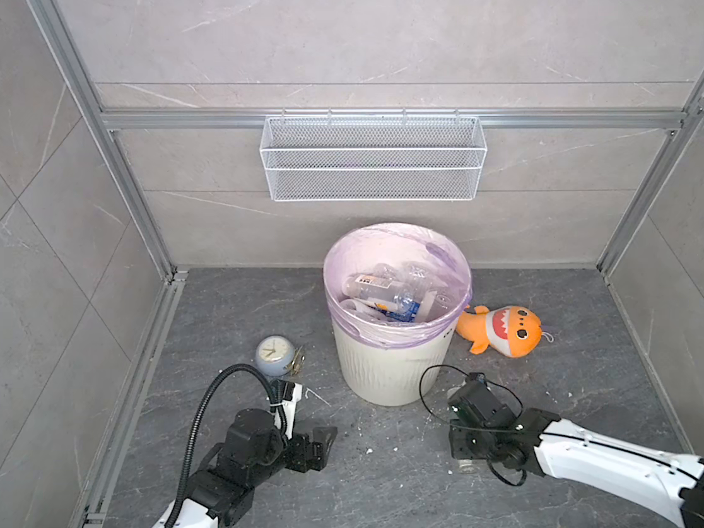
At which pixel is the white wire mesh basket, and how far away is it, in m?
(327, 164), 0.952 m
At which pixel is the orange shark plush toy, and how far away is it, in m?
(510, 332), 0.999 m
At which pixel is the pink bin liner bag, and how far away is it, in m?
(388, 286), 0.849 m
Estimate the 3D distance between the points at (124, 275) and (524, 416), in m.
0.917
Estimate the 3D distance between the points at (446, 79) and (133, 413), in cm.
94.0
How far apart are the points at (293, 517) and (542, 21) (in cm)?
98.9
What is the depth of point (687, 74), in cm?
87.9
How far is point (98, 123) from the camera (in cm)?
91.7
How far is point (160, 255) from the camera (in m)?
1.209
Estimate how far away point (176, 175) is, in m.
1.042
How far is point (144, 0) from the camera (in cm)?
78.2
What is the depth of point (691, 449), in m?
0.969
